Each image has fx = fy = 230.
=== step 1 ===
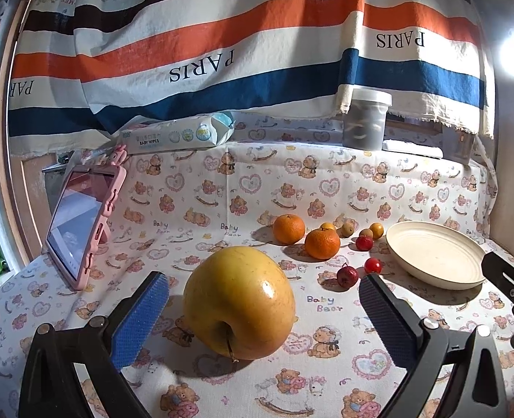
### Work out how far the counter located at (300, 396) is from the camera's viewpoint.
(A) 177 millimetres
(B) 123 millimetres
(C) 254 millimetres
B

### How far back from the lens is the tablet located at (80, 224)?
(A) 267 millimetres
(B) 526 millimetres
A

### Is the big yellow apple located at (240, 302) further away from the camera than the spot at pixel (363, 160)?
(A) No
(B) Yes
A

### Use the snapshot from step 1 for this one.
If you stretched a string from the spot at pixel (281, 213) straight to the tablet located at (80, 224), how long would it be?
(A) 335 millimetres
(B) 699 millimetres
A

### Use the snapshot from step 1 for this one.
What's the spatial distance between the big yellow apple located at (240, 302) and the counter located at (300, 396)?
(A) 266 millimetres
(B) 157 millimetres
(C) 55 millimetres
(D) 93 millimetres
D

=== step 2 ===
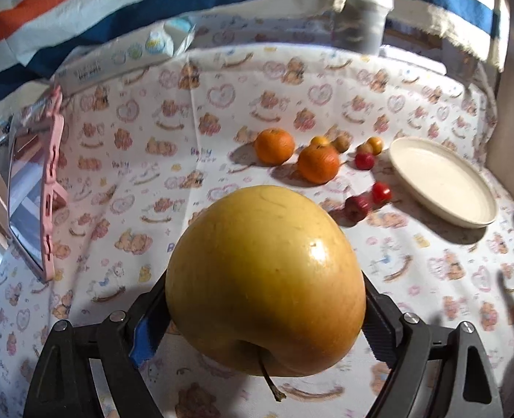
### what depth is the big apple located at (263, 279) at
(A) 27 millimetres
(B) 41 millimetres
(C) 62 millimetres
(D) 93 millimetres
C

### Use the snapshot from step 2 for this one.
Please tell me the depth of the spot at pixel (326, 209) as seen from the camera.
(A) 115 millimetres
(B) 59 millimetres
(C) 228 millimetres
C

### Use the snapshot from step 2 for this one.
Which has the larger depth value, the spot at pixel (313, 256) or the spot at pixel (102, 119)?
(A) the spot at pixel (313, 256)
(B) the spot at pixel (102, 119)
B

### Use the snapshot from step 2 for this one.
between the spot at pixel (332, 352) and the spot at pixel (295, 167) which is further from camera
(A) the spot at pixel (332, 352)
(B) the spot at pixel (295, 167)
B

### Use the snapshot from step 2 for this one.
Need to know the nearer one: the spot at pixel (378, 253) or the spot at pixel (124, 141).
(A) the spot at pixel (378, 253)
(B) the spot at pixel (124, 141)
A

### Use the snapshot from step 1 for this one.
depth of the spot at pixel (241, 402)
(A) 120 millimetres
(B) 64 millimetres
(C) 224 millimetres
A

